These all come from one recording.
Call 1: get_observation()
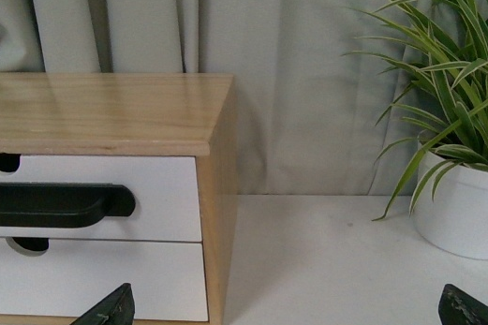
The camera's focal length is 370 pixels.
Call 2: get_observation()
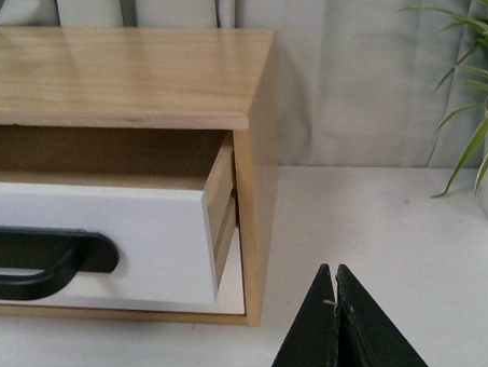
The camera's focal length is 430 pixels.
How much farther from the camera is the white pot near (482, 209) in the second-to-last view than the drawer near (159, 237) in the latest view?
216 mm.
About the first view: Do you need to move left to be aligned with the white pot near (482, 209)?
Nope.
